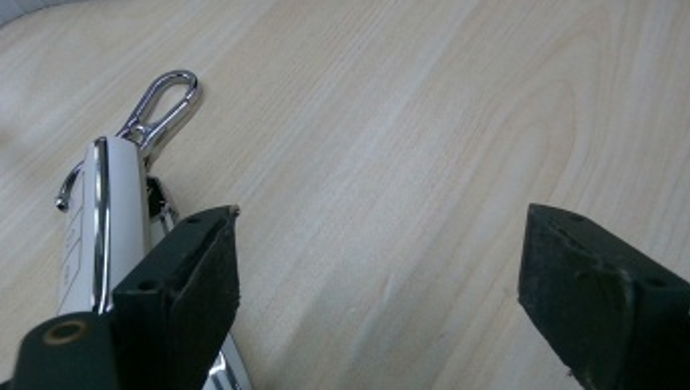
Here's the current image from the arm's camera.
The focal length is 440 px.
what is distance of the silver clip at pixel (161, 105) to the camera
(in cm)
Its depth is about 17.9 centimeters.
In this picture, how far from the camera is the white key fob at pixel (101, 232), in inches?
Roughly 4.6 inches from the viewpoint.
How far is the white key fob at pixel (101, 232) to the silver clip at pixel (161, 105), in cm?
7.9 centimeters
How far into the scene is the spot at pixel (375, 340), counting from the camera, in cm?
It's roughly 12.9 centimeters from the lens.
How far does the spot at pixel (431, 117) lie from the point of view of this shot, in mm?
Its depth is about 166 millimeters.
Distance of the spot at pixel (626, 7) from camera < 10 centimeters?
no
